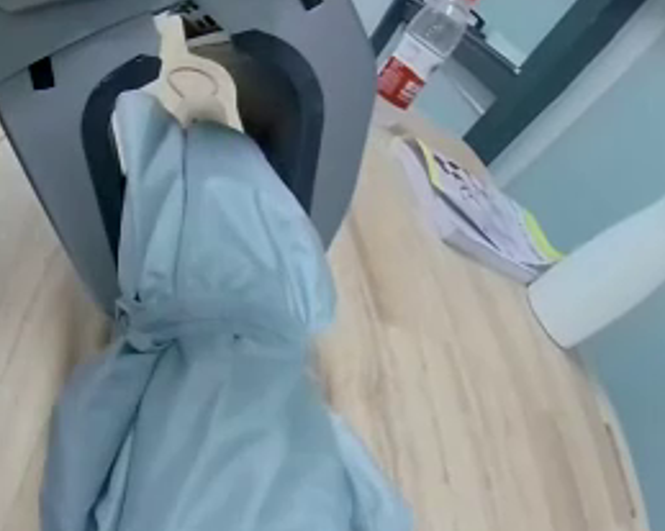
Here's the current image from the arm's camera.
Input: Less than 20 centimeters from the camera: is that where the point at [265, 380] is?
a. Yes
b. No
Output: a
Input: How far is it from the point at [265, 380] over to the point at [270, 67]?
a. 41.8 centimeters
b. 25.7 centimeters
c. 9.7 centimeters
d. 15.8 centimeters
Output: c
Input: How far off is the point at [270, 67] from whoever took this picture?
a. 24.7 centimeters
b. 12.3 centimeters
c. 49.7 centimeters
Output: b
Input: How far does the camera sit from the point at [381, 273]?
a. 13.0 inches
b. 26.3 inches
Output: a
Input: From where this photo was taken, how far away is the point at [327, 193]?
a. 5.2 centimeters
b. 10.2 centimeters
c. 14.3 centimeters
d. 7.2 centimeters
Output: c
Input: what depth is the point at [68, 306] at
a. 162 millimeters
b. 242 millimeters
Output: a
